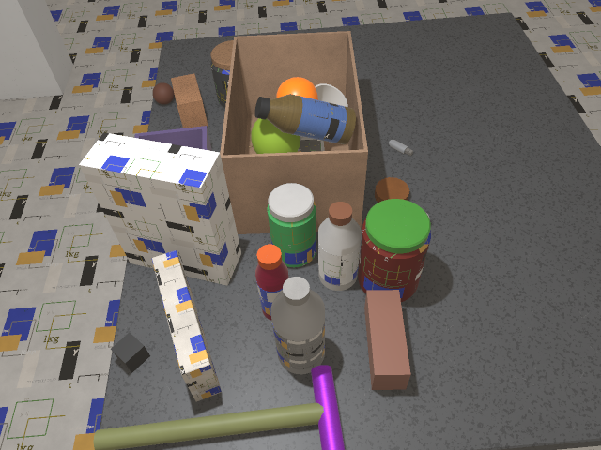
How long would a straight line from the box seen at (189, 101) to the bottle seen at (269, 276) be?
That's roughly 45.0 centimetres.
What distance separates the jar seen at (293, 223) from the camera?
Around 69.1 centimetres.
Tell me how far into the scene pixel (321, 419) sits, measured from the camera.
That's 60.8 centimetres.
